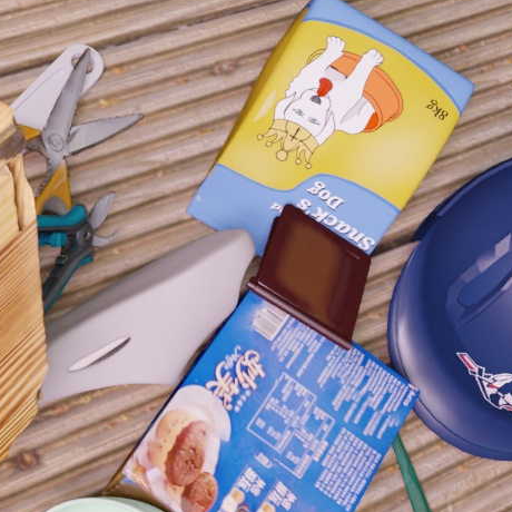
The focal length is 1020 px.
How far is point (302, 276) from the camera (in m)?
0.788
